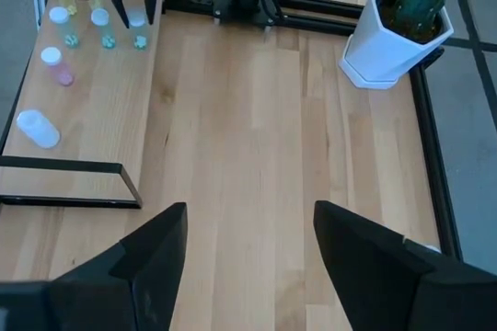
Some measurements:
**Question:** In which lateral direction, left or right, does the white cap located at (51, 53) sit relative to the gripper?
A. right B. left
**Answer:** B.

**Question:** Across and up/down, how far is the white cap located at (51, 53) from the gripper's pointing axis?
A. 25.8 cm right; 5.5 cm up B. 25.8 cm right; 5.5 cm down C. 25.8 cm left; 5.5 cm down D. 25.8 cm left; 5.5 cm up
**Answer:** D.

